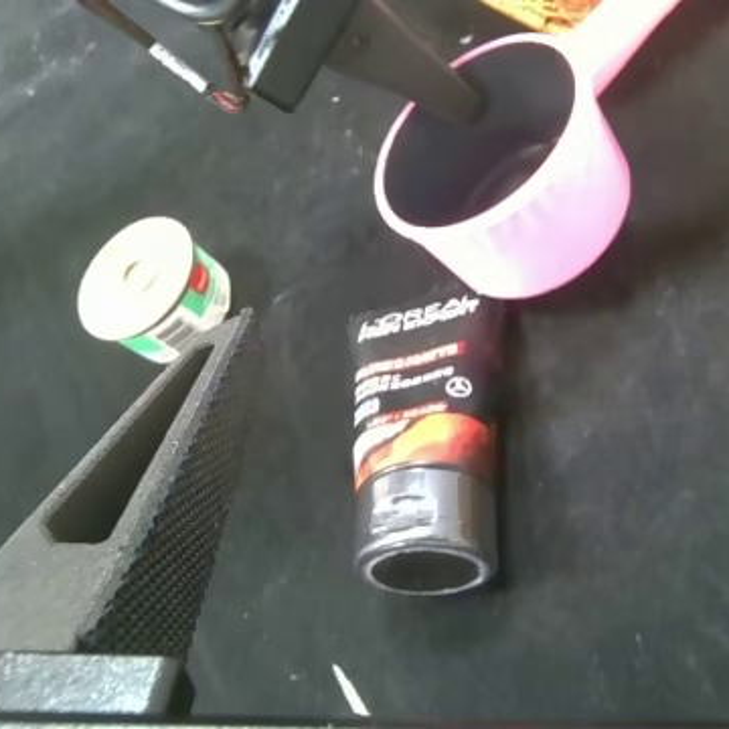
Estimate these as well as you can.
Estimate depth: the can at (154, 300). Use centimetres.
30.6 cm.
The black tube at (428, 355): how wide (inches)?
I'd estimate 2.0 in.
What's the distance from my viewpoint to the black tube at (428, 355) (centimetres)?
About 25.7 cm.
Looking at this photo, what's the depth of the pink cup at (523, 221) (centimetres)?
Close to 22.1 cm.
